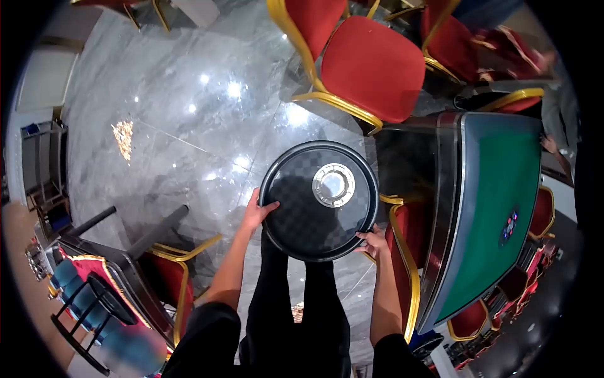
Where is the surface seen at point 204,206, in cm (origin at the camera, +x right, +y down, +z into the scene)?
(-57.3, 12.7, 114.3)

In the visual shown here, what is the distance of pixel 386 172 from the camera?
1054 millimetres

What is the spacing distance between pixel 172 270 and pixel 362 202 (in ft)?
3.238

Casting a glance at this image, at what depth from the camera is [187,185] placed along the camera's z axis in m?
1.106

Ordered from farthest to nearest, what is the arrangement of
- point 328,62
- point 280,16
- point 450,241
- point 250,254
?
1. point 250,254
2. point 328,62
3. point 450,241
4. point 280,16

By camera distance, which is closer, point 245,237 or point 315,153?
point 245,237

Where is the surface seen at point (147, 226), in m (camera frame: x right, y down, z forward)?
(-1.098, 0.301, 1.126)

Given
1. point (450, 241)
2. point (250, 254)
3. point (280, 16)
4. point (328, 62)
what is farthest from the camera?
point (250, 254)

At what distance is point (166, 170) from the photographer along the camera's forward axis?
1.078 metres

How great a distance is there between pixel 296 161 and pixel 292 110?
0.553 meters

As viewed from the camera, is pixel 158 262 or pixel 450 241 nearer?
pixel 450 241

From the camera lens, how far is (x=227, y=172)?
43.87 inches

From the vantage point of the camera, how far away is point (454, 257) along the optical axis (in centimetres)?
43.1

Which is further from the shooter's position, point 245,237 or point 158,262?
point 158,262

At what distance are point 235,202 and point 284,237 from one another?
668 mm

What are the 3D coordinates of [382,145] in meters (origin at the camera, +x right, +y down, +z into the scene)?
(0.524, -0.241, 1.045)

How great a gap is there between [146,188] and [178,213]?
0.362m

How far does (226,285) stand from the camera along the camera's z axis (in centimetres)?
34.8

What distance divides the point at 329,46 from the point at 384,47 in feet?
0.721

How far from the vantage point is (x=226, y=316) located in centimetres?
26.8

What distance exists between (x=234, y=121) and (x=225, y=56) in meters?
0.407

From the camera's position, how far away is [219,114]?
3.277 ft

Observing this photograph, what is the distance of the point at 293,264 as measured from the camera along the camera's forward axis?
1.277 metres
